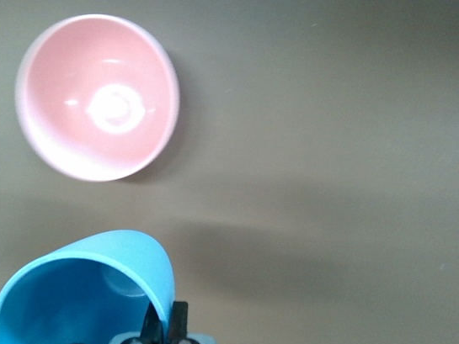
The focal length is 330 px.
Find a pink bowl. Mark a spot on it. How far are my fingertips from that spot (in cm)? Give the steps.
Where the fingertips would meet: pixel (170, 321), depth ≈ 16.4 cm
Pink bowl: pixel (98, 97), depth ≈ 30.9 cm
Ahead = object depth - fingertip depth = 30.9 - 16.4 = 14.5 cm
Right of the fingertips ≈ -7.7 cm
Down from the fingertips ≈ -16.1 cm
Straight-line distance = √(ahead² + right² + down²) = √(14.5² + (-7.7)² + (-16.1)²) = 23.0 cm
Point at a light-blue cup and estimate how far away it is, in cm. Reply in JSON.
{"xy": [87, 293], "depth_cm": 20.7}
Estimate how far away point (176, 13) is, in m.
0.30
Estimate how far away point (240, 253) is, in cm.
34.7
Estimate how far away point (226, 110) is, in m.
0.32
